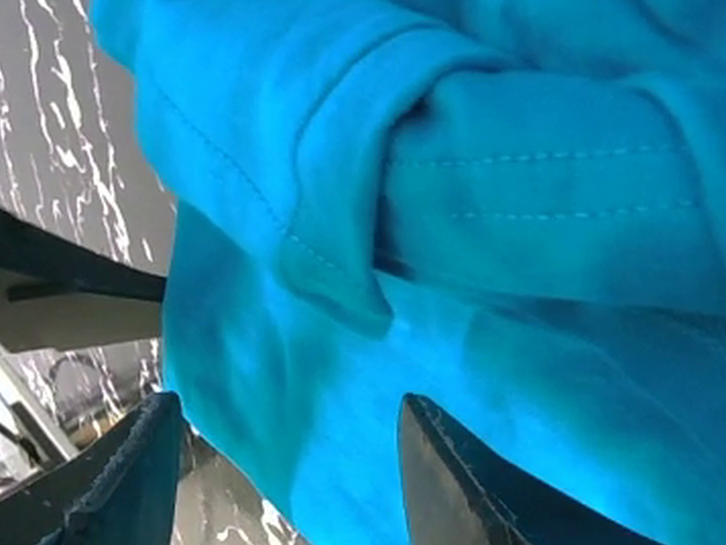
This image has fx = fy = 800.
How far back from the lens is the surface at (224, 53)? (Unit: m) 0.134m
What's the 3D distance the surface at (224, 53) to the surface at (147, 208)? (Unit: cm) 16.7cm
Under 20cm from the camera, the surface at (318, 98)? yes
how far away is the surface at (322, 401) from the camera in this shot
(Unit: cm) 18.8cm
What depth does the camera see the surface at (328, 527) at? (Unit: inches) 7.9in
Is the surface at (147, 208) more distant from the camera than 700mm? no
